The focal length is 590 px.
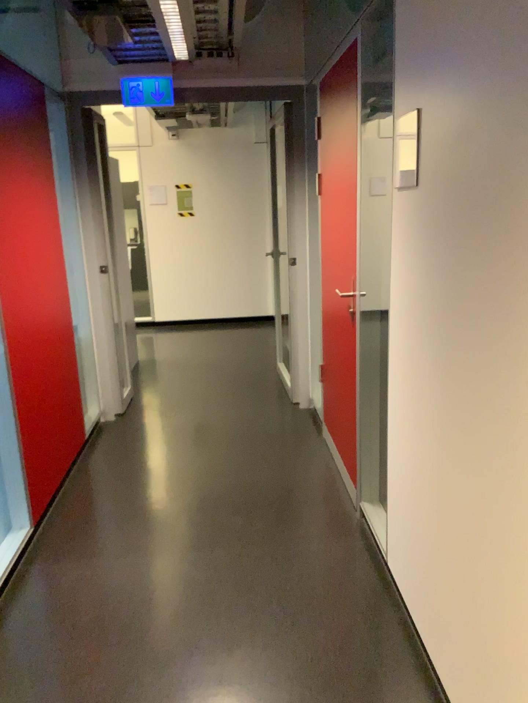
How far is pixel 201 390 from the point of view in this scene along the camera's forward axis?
475 centimetres

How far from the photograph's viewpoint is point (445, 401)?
155 cm

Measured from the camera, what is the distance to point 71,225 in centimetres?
350

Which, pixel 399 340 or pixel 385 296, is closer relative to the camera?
pixel 399 340

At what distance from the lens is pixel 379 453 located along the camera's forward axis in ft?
8.36

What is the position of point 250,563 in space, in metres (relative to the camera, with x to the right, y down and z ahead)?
(-0.05, 0.91, 2.45)

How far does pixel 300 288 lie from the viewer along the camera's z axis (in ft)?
13.9

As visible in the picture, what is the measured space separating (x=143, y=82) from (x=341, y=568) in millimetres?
3044

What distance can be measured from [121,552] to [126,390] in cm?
208

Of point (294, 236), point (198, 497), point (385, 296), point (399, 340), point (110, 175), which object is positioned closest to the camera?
point (399, 340)

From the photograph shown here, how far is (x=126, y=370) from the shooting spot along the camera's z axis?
4.50 m

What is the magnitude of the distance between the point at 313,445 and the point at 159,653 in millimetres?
1839

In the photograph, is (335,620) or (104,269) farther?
(104,269)

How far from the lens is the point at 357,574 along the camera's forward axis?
7.67ft

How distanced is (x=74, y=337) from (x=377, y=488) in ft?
6.43

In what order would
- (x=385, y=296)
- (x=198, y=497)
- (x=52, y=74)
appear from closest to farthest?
(x=385, y=296) < (x=198, y=497) < (x=52, y=74)

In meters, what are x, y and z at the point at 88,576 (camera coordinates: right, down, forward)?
(-0.71, 0.95, 2.40)

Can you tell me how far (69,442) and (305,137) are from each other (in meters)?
2.43

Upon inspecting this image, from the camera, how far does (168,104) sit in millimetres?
3730

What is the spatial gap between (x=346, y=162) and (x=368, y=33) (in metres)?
0.49

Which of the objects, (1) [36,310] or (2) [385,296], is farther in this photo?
(1) [36,310]

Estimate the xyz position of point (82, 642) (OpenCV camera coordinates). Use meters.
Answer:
(-0.62, 1.04, 2.04)

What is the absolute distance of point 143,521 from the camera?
9.20 feet
